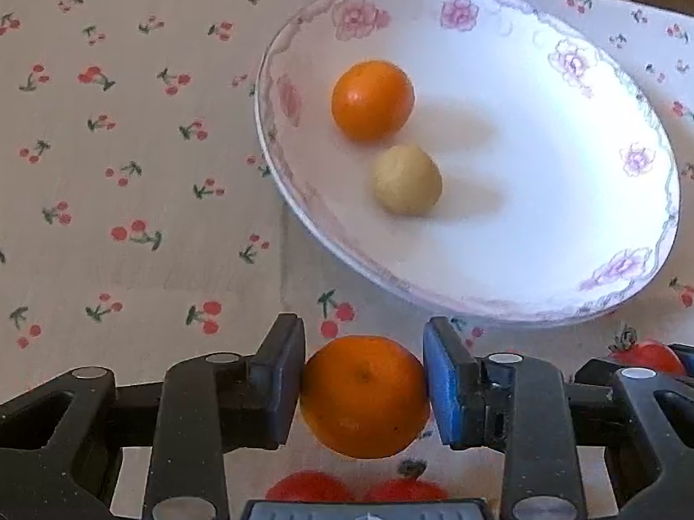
<question>Which side edge, left or right, would the white floral plate at (557, 210) leave the frame through if it took the shortest horizontal path out?</question>
<answer>right</answer>
<question>Should the camera pan left to bring the cherry-print cloth at (1, 171) to the centre of the shot?</question>
<answer>yes</answer>
<question>When rendering a z-buffer whose values increase with distance from the camera, which has the larger value, the small tan round fruit at (408, 181) or the orange mandarin at (366, 397)?</question>
<answer>the small tan round fruit</answer>
<question>A shout from the camera bounces off each object. Which of the small tan round fruit at (408, 181) or the orange mandarin at (366, 397) sends its echo back quicker?</question>
<answer>the orange mandarin</answer>
